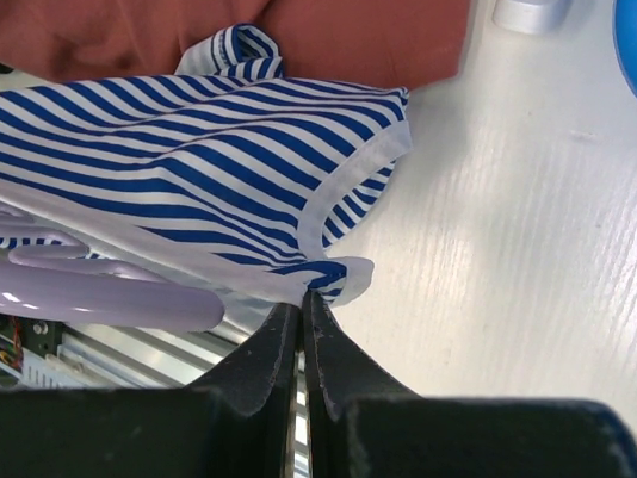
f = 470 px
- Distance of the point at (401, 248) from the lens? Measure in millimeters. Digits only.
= 290
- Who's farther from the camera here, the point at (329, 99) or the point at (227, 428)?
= point at (329, 99)
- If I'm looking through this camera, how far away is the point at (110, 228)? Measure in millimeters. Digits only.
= 139
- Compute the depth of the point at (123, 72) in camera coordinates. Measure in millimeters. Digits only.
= 321
